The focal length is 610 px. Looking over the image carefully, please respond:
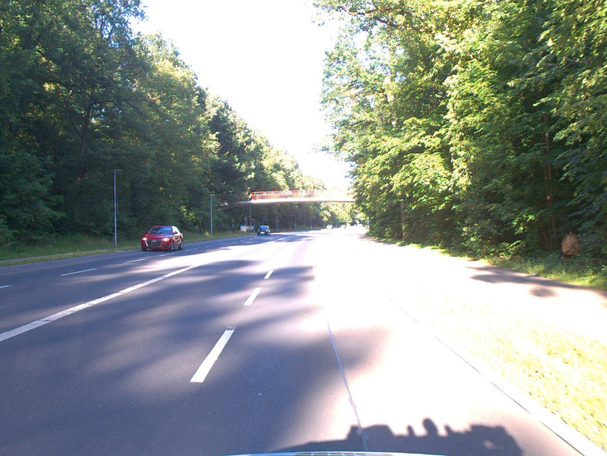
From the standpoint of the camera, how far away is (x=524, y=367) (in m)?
6.78

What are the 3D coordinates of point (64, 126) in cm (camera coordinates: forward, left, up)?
(5378, 2088, 845)

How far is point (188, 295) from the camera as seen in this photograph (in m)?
13.3

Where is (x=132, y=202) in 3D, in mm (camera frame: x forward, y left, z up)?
(58754, 16301, 2321)

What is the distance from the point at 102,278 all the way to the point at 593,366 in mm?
13628

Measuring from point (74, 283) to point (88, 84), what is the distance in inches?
1037

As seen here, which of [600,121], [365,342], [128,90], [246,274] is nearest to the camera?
[365,342]

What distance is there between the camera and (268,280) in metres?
17.4

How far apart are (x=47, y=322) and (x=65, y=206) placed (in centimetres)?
4143

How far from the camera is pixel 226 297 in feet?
42.8

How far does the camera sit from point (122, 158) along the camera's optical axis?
4336 centimetres

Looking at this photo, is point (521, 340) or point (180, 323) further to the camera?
point (180, 323)

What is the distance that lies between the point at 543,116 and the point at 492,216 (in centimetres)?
542

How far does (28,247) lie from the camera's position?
34.4m

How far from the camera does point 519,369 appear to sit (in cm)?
667

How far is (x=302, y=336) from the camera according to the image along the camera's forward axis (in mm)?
8666

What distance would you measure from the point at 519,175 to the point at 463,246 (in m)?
8.34

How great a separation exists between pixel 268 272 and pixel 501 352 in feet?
42.8

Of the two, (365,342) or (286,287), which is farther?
(286,287)

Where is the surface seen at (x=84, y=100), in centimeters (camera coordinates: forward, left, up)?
(4436, 1582, 872)

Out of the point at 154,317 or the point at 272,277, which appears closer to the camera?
the point at 154,317

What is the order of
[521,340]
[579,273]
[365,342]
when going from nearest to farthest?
[521,340], [365,342], [579,273]

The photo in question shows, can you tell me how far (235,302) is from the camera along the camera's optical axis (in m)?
12.4
